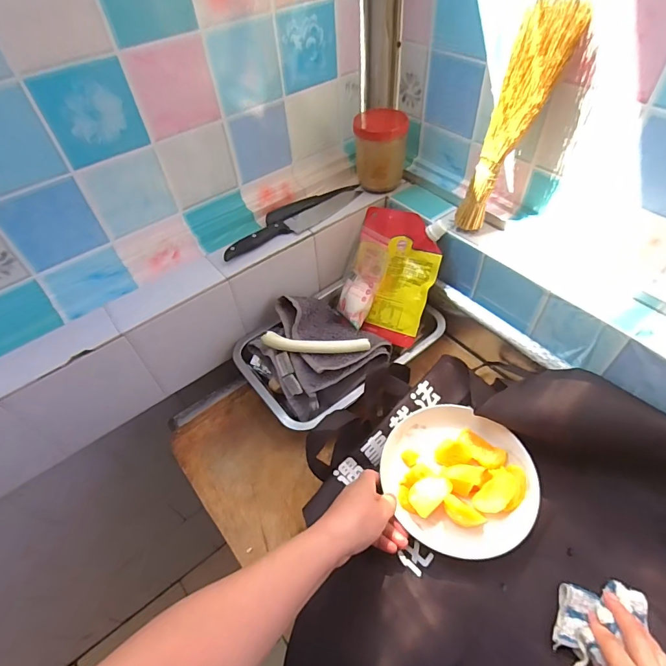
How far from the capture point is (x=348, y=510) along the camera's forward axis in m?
0.413

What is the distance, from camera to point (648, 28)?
1.297ft

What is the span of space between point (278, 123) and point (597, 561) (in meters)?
0.695

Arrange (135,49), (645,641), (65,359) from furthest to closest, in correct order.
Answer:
1. (65,359)
2. (135,49)
3. (645,641)

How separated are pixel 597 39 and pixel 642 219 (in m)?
0.201

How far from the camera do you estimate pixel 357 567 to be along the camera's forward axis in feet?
1.501

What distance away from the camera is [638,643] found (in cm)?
37.5

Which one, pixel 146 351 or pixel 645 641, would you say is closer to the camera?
pixel 645 641

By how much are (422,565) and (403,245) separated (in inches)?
17.11

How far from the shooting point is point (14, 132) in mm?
426

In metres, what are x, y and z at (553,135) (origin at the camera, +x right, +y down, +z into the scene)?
(0.272, -0.243, 0.512)

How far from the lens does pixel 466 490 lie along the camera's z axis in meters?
0.502

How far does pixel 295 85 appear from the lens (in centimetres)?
59.5

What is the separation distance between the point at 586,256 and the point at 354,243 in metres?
0.333

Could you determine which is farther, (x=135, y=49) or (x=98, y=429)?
(x=98, y=429)

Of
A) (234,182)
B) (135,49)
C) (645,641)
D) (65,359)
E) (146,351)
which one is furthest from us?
(234,182)

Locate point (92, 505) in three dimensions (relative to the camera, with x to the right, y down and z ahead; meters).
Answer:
(-0.522, 0.373, 0.902)

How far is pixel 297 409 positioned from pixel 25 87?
46.3cm

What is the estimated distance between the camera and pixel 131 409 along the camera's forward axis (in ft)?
2.000

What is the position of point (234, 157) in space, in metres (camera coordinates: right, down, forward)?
(-0.142, -0.252, 0.597)

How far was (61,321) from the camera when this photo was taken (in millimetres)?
540

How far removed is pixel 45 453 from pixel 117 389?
132 mm

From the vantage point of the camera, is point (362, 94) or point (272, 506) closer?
point (272, 506)
